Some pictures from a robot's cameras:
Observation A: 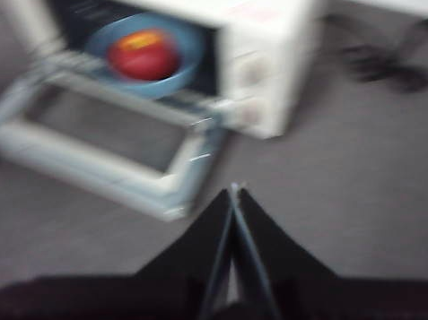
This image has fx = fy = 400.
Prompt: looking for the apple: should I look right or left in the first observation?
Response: left

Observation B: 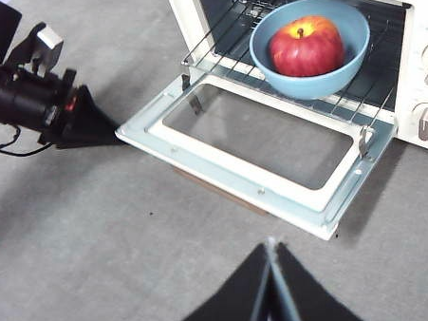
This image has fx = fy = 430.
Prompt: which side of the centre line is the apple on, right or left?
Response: right

